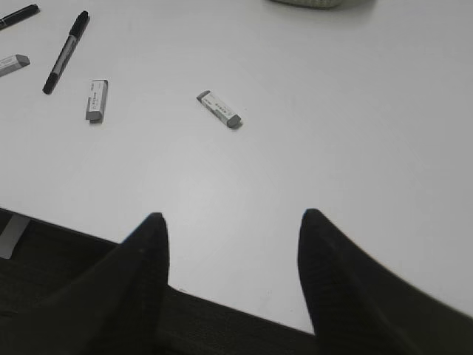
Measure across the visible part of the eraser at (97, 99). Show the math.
Physical size ≈ 1.9 cm
Edges: (88, 98), (105, 101)
Apparent size = sqrt((105 - 88)^2 + (101 - 98)^2) = 17 px
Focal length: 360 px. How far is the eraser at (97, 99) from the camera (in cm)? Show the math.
Distance = focal length * physical size / apparent size = 360 * 1.9 / 17 = 40.2 cm
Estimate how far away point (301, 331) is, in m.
0.305
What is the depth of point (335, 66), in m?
0.441
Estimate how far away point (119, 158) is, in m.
0.393
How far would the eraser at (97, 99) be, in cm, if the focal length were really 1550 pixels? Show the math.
Distance = focal length * physical size / apparent size = 1550 * 1.9 / 17 = 173.2 cm
